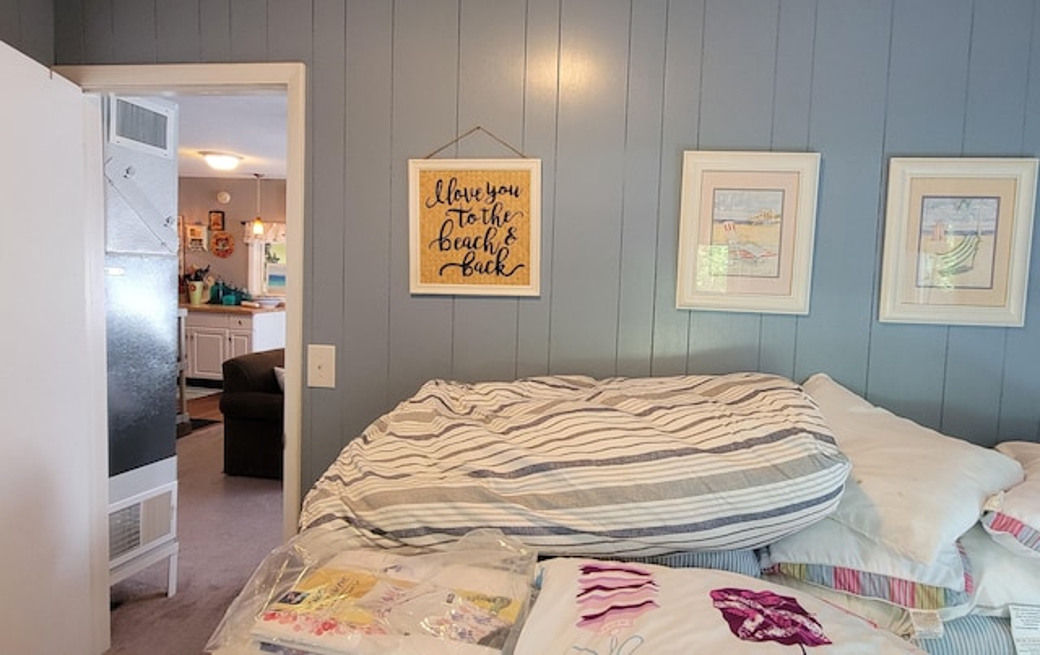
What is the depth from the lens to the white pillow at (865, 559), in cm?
101.1
